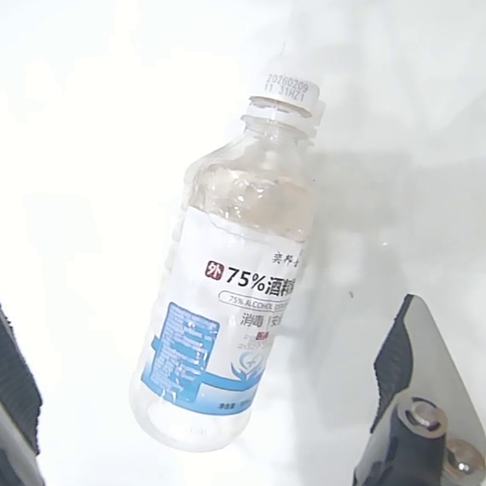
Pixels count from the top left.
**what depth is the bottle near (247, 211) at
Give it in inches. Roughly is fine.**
It's 6 in away.

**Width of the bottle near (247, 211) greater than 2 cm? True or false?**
True

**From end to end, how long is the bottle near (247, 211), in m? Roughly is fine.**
Estimated 0.17 m.

